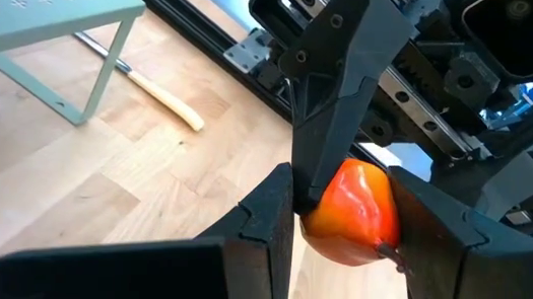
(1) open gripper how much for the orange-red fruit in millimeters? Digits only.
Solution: 25
